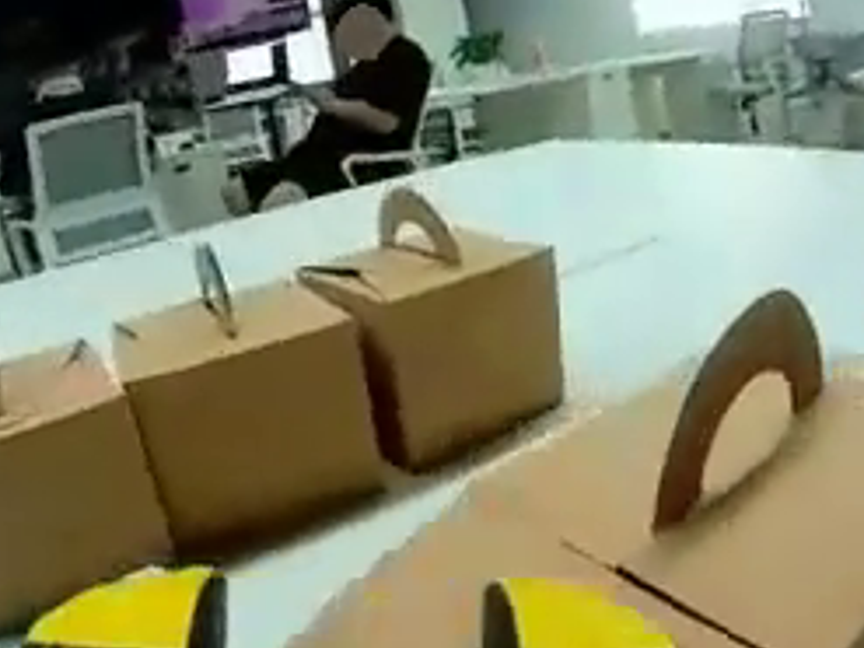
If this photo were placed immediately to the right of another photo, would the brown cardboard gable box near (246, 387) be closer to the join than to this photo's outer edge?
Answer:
yes
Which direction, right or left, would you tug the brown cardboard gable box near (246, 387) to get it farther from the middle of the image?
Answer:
left
